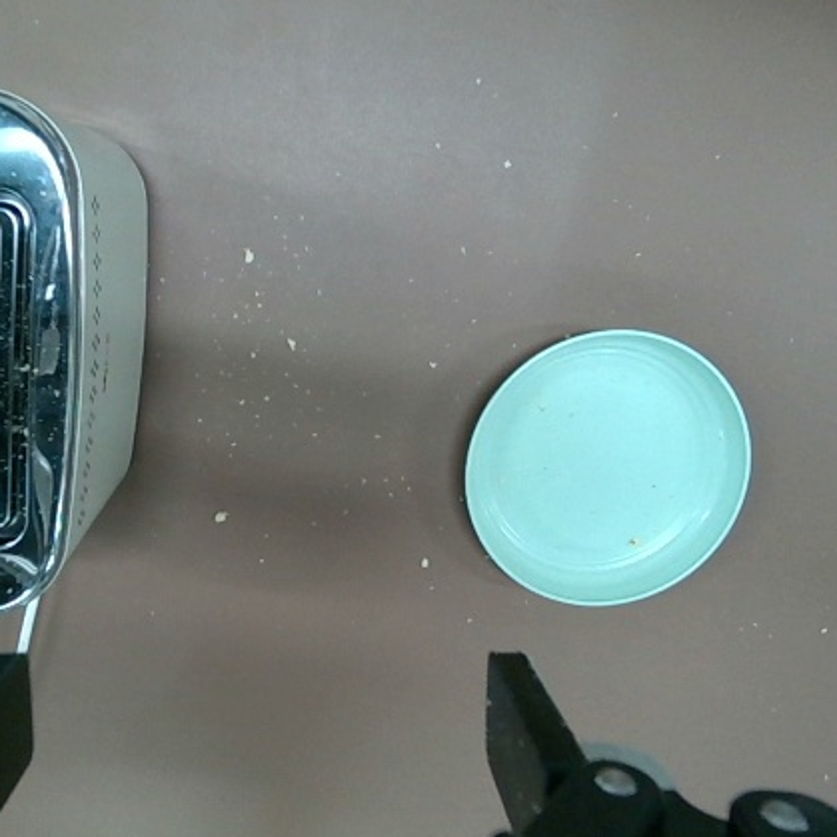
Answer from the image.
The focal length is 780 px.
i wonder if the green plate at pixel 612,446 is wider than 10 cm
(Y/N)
Y
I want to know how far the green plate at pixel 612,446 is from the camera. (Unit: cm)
54.4 cm.
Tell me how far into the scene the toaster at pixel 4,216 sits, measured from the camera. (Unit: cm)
33.3 cm.
